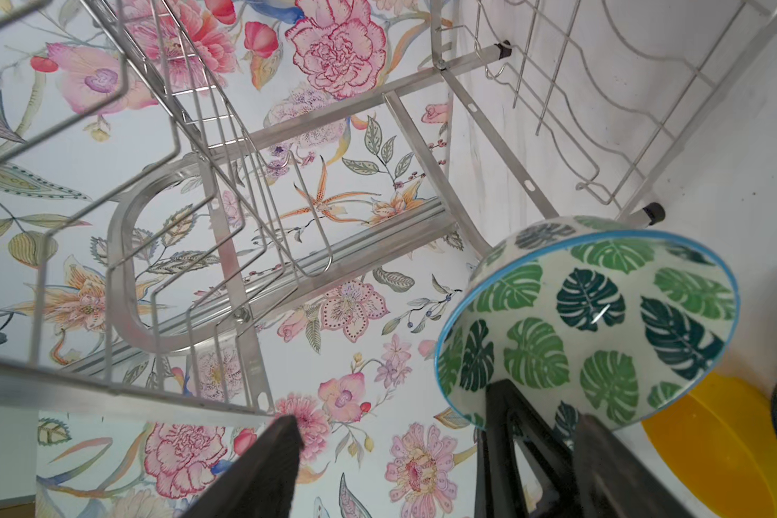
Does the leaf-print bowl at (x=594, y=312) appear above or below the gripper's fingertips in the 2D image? above
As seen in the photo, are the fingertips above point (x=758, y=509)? yes
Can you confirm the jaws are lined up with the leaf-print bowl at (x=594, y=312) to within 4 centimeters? no
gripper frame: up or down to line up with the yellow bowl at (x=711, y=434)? down
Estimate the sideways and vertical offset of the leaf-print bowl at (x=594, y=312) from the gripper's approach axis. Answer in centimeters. right 8.9 centimeters, then down 3.3 centimeters
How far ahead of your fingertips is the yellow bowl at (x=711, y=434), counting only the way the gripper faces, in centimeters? 13.8 centimeters
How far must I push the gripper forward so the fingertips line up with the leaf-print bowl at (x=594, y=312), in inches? 3.5 inches
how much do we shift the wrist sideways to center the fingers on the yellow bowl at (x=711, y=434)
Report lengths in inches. right 9.7 inches
